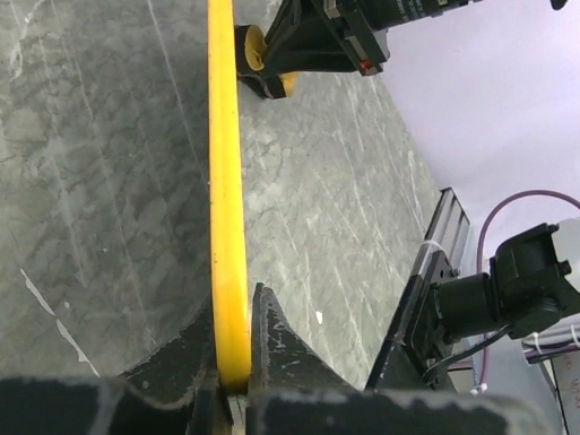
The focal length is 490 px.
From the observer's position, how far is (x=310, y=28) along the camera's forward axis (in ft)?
1.075

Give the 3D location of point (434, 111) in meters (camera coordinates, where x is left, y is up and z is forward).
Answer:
(-0.213, 0.157, 0.737)

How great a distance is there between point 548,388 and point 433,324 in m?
0.492

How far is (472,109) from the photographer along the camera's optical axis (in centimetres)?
71.7

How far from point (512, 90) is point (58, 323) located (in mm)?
666

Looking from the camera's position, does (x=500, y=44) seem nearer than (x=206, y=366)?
No

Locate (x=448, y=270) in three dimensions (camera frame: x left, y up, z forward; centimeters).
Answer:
(-19.6, -6.7, 61.3)

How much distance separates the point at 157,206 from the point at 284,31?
0.492ft

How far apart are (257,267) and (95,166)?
12.8cm

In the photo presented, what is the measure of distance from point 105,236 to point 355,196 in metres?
0.304

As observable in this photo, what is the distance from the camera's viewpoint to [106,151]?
0.266 m

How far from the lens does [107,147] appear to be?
10.55 inches

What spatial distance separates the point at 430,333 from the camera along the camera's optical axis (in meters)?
0.502

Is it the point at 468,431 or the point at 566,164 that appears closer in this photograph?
the point at 468,431

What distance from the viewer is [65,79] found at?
0.856 feet

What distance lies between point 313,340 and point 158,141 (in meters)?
0.179

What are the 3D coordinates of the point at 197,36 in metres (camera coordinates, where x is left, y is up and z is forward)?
(0.071, 0.138, 0.375)

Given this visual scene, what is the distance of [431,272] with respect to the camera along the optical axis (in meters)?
0.568

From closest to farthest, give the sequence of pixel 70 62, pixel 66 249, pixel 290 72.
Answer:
1. pixel 66 249
2. pixel 70 62
3. pixel 290 72

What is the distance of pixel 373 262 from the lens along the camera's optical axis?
0.480 m

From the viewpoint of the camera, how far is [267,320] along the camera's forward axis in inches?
4.25

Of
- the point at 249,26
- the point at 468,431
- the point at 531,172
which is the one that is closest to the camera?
the point at 468,431

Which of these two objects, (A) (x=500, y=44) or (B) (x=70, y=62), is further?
(A) (x=500, y=44)
